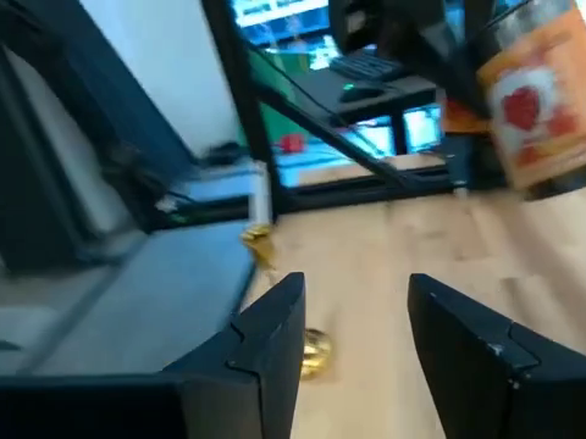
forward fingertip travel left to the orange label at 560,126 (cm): 9
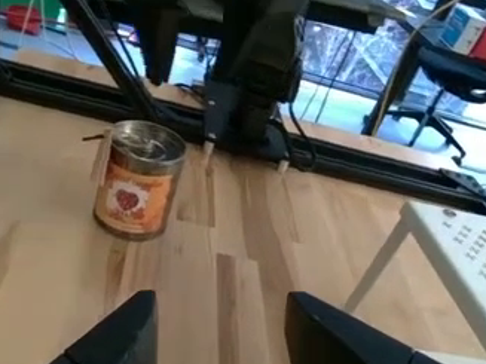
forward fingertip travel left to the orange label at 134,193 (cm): 32
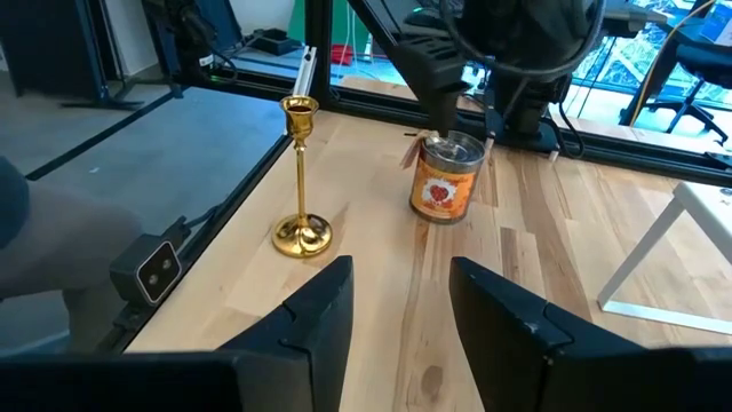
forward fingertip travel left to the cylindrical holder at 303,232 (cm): 27
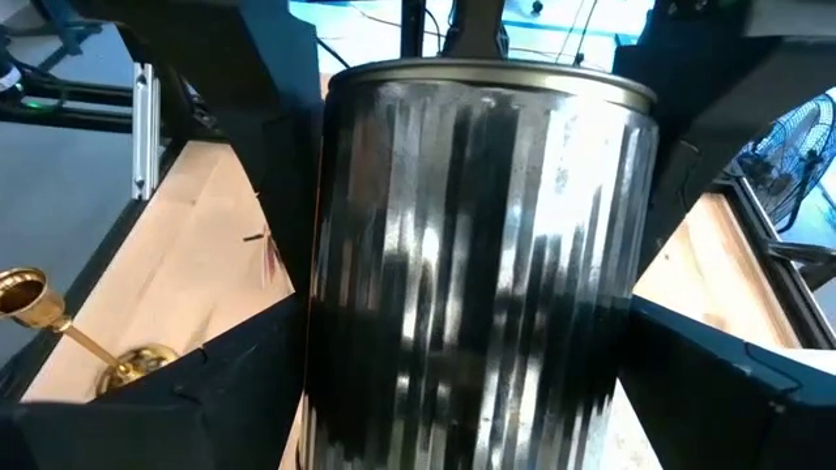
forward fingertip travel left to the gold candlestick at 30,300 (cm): 11
